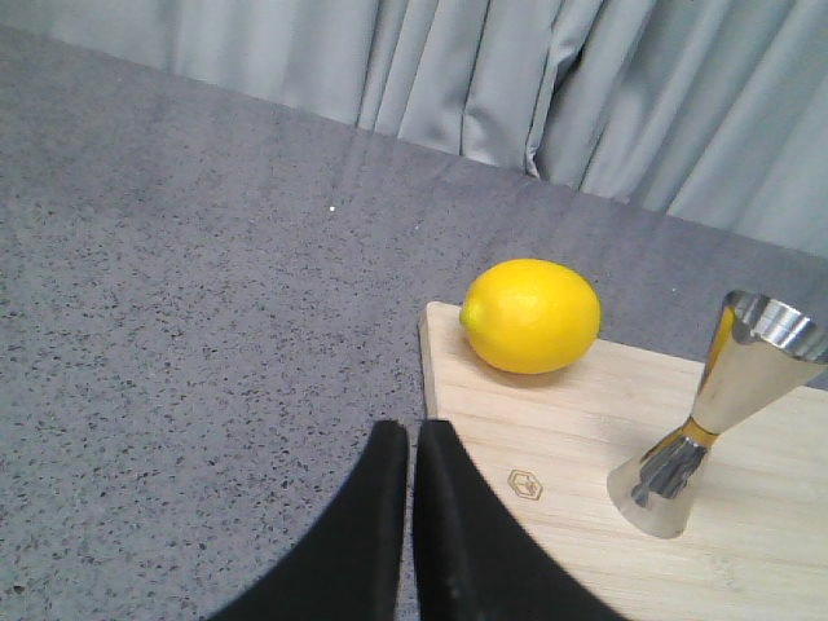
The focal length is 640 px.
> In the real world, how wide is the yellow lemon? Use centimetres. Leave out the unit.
7.9
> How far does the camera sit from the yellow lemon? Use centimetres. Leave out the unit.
33.5
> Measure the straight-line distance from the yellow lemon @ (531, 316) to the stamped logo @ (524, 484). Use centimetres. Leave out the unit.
8.5
